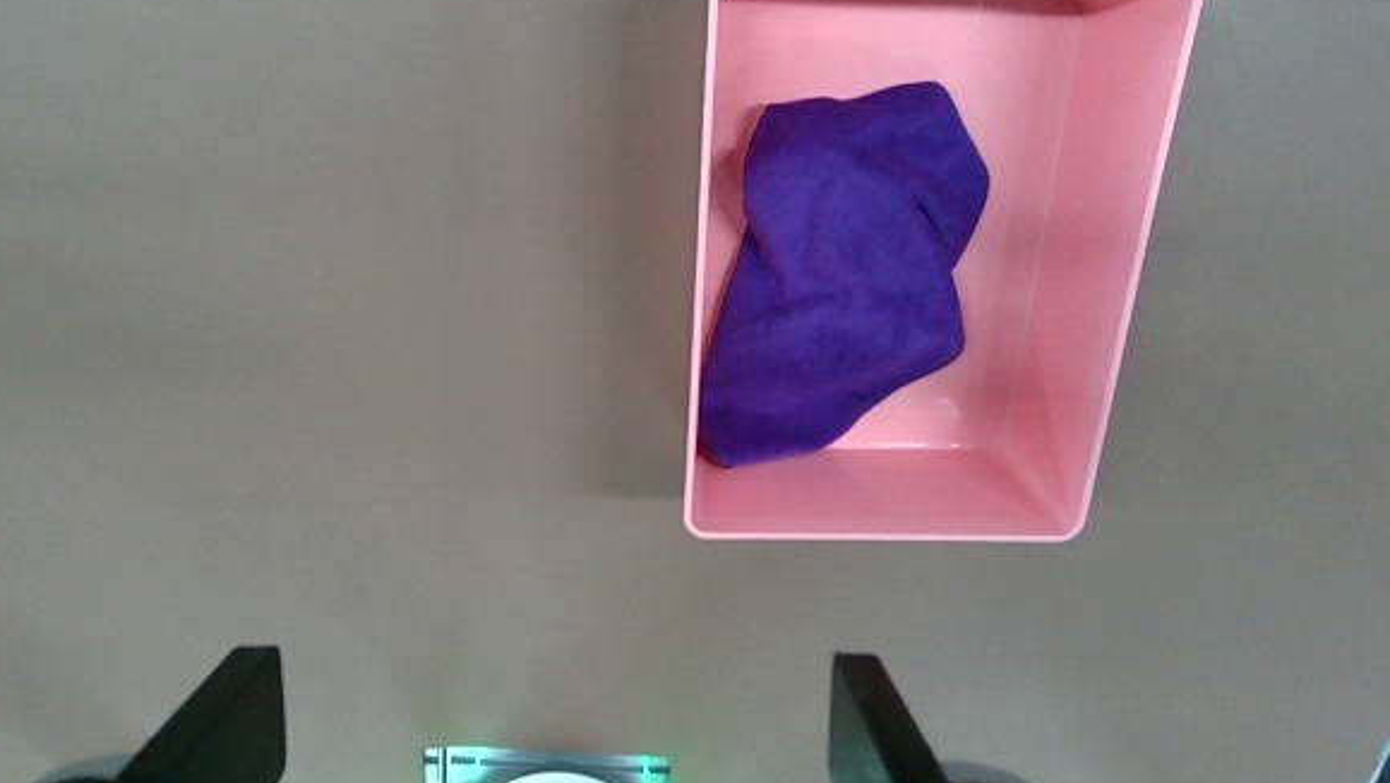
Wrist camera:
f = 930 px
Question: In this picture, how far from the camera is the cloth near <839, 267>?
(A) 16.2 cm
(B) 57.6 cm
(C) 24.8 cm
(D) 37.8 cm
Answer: B

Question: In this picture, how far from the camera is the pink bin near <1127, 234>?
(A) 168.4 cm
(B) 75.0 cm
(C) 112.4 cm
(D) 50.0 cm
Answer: D

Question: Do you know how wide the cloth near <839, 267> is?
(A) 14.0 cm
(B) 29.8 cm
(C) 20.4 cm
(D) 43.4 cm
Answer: A

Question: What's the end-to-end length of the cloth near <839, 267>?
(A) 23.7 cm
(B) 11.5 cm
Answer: A

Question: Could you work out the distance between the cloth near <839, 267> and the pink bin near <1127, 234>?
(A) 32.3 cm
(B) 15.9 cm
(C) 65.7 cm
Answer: B

